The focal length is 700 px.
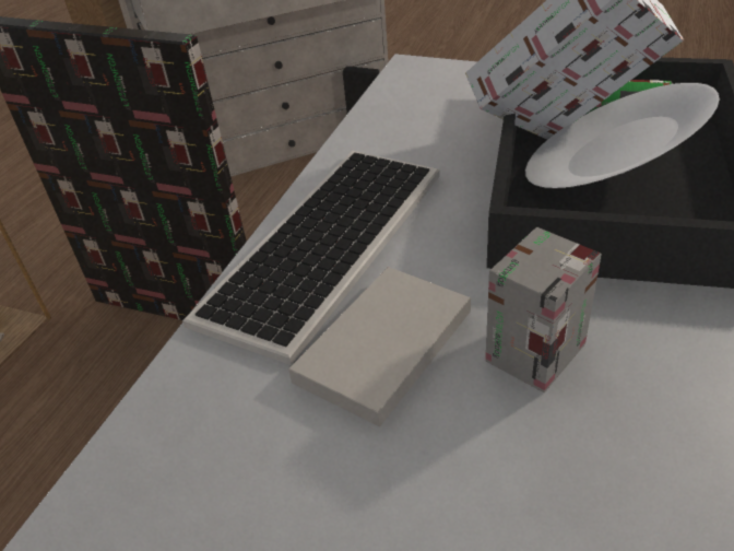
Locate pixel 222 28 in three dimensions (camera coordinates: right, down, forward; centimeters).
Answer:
(-46.9, -79.9, 231.5)

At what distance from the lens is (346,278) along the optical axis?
29.83 inches

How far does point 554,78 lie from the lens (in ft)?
2.743

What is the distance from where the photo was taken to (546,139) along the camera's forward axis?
95.7cm

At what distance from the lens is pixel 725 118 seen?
90.6 centimetres

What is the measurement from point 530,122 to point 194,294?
1289 millimetres

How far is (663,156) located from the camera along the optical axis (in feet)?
2.983

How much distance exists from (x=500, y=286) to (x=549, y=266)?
1.78 inches

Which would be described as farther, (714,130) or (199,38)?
(199,38)

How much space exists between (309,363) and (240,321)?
0.099 m

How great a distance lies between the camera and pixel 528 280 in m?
0.582

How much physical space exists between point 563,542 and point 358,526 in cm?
15.7

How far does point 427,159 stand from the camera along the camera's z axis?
0.954 meters

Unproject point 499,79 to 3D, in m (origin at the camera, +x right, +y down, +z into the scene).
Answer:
(0.159, -0.235, 0.837)

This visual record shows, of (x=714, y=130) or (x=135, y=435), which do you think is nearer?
(x=135, y=435)

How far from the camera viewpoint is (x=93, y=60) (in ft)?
5.116

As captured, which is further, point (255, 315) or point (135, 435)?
point (255, 315)

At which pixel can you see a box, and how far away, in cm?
[540,307], 57.7 cm
